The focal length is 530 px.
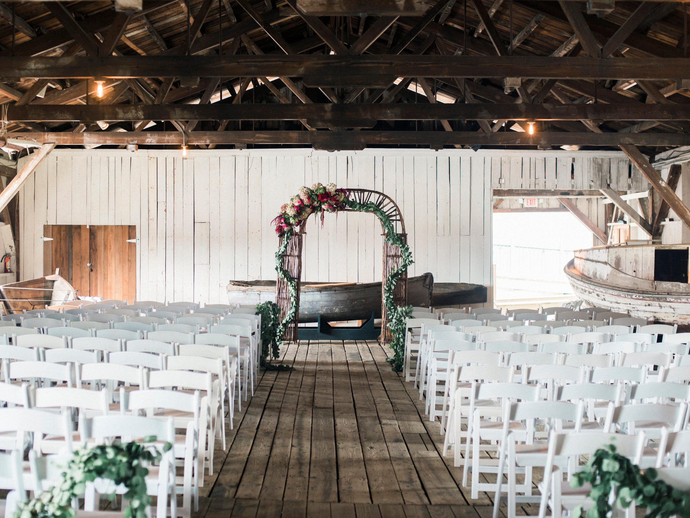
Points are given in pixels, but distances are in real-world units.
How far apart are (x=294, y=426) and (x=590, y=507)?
10.3 ft

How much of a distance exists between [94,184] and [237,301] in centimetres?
583

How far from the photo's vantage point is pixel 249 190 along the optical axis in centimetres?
1330

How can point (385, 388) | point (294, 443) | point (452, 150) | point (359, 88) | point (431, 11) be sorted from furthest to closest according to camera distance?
point (452, 150)
point (359, 88)
point (431, 11)
point (385, 388)
point (294, 443)

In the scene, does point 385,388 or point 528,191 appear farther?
point 528,191

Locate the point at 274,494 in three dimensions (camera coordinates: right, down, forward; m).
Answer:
(-0.46, 1.52, 3.43)

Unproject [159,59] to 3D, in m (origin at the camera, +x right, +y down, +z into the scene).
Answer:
(-2.22, -2.39, 6.35)

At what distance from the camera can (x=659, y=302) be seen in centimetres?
928

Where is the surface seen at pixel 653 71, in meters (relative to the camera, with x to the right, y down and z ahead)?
(3.60, -2.18, 6.21)

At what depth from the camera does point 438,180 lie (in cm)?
1338

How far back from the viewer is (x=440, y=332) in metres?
5.50

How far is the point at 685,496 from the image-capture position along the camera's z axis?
6.16ft

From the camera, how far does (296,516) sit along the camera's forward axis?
10.3ft

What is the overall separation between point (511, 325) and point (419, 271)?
22.2ft

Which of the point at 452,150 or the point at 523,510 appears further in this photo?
the point at 452,150

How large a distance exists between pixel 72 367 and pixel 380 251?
983cm

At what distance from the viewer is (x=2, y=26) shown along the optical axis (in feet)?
23.7

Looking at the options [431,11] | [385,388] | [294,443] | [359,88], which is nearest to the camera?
[294,443]

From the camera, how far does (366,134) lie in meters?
10.2

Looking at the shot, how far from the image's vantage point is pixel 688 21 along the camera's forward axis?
6883 millimetres

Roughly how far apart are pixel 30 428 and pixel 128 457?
0.84 meters

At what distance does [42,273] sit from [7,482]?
40.9ft

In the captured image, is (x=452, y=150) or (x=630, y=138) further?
(x=452, y=150)
